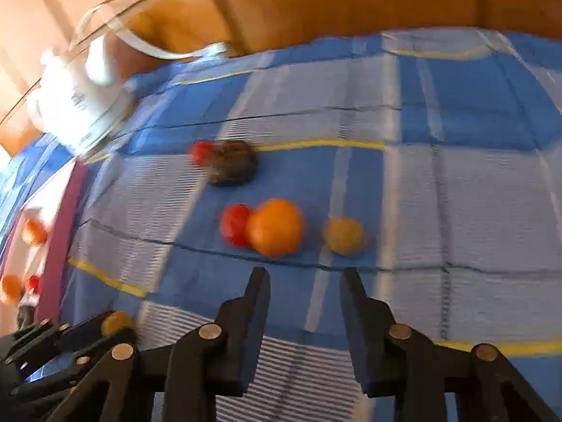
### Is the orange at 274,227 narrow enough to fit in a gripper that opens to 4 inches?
yep

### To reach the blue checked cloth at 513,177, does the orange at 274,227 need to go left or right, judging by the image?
right

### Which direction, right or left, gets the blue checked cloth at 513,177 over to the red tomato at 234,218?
left

